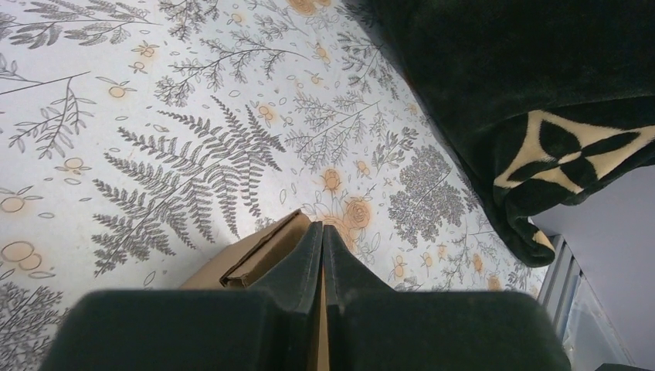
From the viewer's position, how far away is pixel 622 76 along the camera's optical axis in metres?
0.32

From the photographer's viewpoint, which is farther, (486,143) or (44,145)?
(486,143)

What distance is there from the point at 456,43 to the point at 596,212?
15.34 inches

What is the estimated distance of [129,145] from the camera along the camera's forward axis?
20.7cm

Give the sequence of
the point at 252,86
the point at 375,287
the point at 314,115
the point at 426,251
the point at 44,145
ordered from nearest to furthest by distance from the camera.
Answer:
1. the point at 375,287
2. the point at 44,145
3. the point at 252,86
4. the point at 314,115
5. the point at 426,251

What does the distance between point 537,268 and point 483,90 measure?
0.28 metres

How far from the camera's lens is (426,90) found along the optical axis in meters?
0.42

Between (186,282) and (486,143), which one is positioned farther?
(486,143)

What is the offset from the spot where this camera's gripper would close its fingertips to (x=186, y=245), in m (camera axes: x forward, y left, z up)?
(0.058, 0.087, -0.017)

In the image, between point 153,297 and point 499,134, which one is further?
point 499,134

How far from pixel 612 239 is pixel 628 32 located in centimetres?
37.2

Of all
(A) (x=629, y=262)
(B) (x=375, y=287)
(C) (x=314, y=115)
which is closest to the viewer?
(B) (x=375, y=287)

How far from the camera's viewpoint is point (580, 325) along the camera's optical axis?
501 mm

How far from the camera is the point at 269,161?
0.876 ft

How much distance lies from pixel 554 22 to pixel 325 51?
0.739 ft

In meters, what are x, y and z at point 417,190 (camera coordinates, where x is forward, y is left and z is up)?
(0.372, -0.099, -0.002)

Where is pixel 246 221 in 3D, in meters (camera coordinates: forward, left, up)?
(0.237, 0.059, -0.023)

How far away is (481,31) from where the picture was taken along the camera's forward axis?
1.138 feet

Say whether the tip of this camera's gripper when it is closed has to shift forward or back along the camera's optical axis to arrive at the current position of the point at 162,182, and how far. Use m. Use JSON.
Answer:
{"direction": "forward", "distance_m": 0.062}

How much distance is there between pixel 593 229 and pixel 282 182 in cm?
55.5

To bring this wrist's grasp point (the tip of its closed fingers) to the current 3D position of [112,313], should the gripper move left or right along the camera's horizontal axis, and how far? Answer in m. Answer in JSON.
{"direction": "left", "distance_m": 0.019}

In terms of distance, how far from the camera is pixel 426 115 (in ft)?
1.45

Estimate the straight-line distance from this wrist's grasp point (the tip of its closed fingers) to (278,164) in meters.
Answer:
0.13

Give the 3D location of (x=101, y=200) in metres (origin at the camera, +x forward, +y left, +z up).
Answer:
(0.188, 0.130, -0.007)

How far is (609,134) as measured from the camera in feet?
1.12

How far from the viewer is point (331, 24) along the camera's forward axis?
15.06 inches

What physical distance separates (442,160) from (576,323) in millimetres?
336
